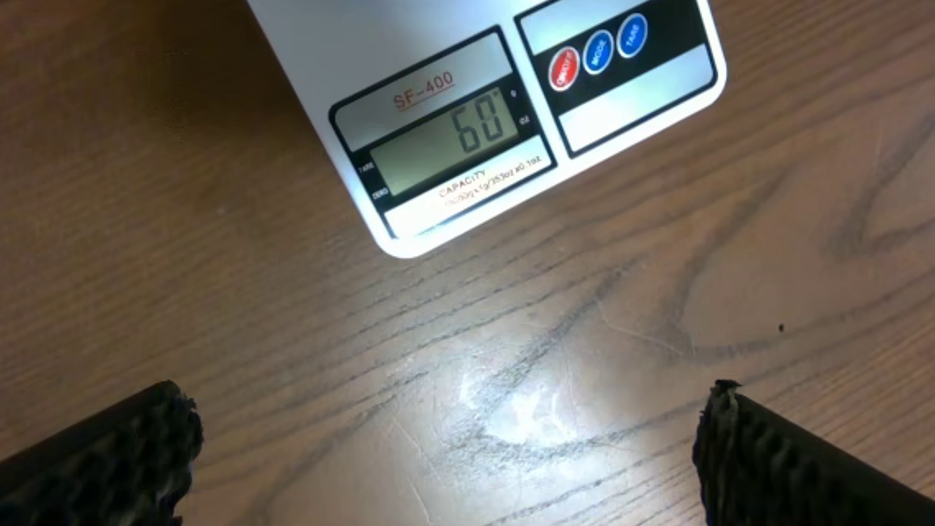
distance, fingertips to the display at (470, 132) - 12 cm
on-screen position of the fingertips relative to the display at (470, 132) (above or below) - Below
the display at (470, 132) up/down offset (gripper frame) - Up: 2 cm
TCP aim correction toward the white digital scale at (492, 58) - Right: 1 cm, up: 5 cm
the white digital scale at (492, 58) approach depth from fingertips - 12 cm
